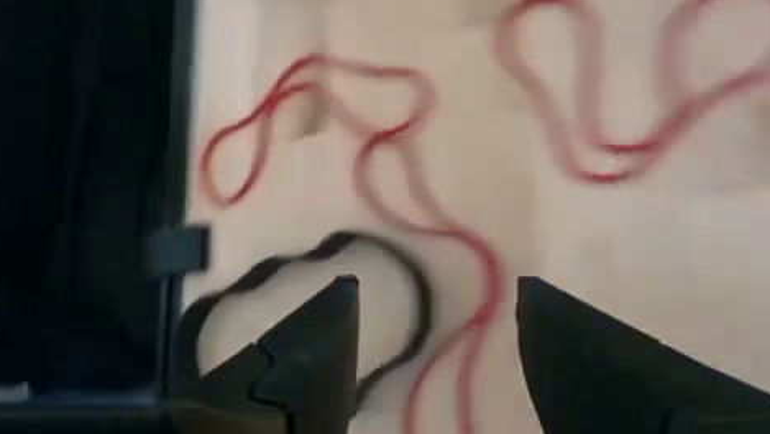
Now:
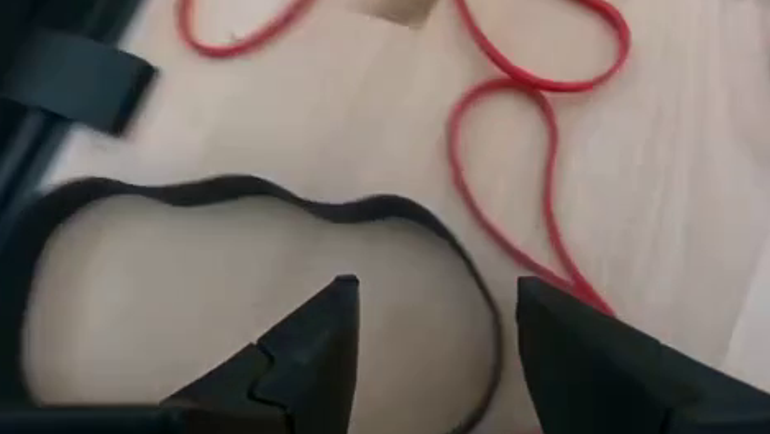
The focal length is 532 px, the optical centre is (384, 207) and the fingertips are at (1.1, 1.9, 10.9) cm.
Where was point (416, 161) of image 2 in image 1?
[345, 206]
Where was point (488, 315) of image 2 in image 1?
[412, 275]
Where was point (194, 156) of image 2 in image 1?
[245, 260]
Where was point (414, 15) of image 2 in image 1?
[317, 126]
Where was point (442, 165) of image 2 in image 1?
[359, 199]
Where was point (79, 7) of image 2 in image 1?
[158, 211]
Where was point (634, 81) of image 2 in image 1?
[439, 103]
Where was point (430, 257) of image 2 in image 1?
[372, 255]
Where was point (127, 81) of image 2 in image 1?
[197, 240]
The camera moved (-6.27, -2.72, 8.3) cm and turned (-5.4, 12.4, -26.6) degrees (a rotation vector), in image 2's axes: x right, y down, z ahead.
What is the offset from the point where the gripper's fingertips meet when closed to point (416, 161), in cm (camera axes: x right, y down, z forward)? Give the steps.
Same point in image 1: (345, 206)
Lens distortion: small
With the camera's turn undone = (345, 206) rotated by (5.4, -12.4, 26.6) degrees = (246, 111)
Shift in x = 246 − 416 = -170 px
Pixels from centre = 246 − 384 = -138 px
Depth = (focal length × move right − pixels from centre × move ahead) / shift = (532 × (-6.27) − (-138) × 8.3) / (-170) = (-3335.64 − (-1145.4)) / (-170) = -2190.24 / (-170) = 12.9 cm
Right of the camera = (x − centre x) × depth / focal length = (416 − 384) × 12.9 / 532 = 0.8 cm
Down from the camera = (y − centre y) × depth / focal length = (161 − 207) × 12.9 / 532 = -1.1 cm
From the fingertips = (right, down, depth) − fingertips = (0.8, -1.1, 12.9) − (1.1, 1.9, 10.9) = (-0.3, -3.0, 2.0) cm
Is that point where the fingertips would close? no
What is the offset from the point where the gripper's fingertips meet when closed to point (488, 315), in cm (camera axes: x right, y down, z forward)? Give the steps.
Same point in image 1: (412, 275)
Lens distortion: small
With the camera's turn undone = (412, 275) rotated by (5.4, -12.4, 26.6) degrees = (278, 206)
Shift in x = 278 − 488 = -210 px
Pixels from centre = 278 − 384 = -106 px
Depth = (focal length × move right − pixels from centre × move ahead) / shift = (532 × (-6.27) − (-106) × 8.3) / (-210) = (-3335.64 − (-879.8)) / (-210) = -2455.84 / (-210) = 11.7 cm
Right of the camera = (x − centre x) × depth / focal length = (488 − 384) × 11.7 / 532 = 2.3 cm
Down from the camera = (y − centre y) × depth / focal length = (315 − 207) × 11.7 / 532 = 2.4 cm
From the fingertips = (right, down, depth) − fingertips = (2.3, 2.4, 11.7) − (1.1, 1.9, 10.9) = (1.2, 0.5, 0.8) cm
Is that point where the fingertips would close? maybe
